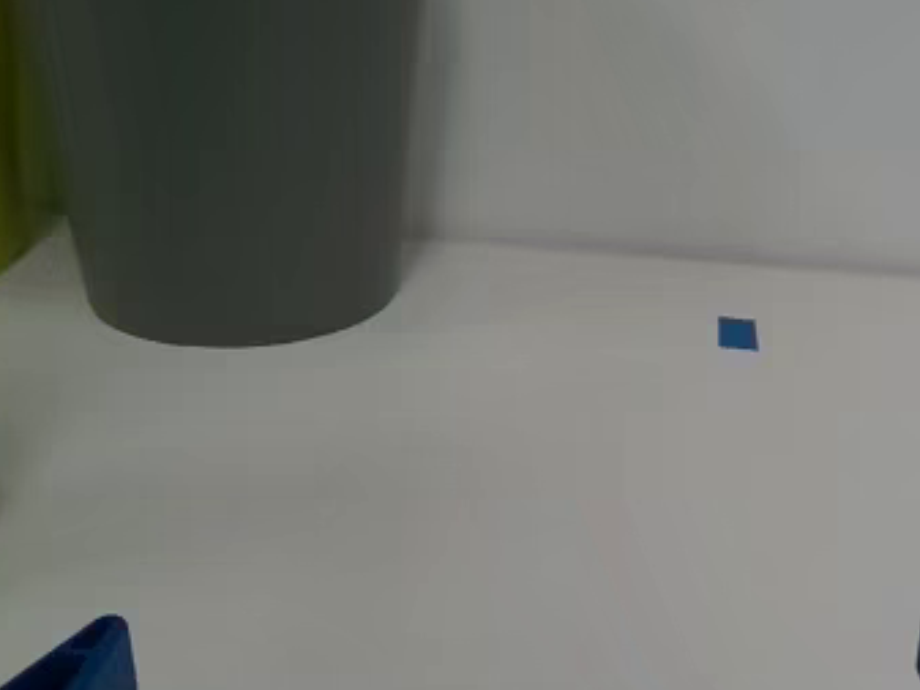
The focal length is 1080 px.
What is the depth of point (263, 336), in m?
0.500
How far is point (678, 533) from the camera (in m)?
0.380
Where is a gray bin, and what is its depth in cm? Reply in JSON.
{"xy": [219, 66], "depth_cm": 43.4}
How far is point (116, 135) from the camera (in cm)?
45.0
